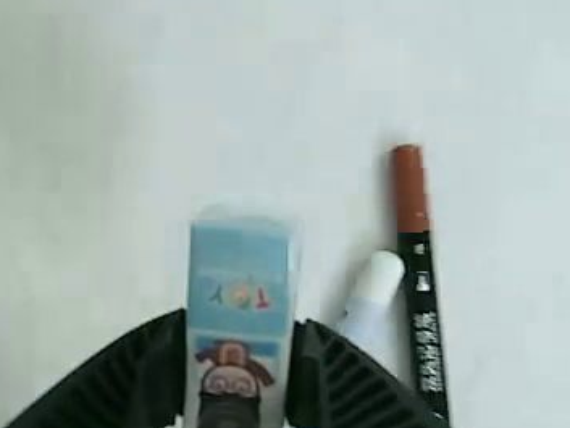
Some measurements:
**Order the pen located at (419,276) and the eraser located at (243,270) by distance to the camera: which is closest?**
The eraser

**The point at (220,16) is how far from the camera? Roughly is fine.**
21 cm

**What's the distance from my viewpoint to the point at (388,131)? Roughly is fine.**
22 cm

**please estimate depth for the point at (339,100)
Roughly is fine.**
21 cm

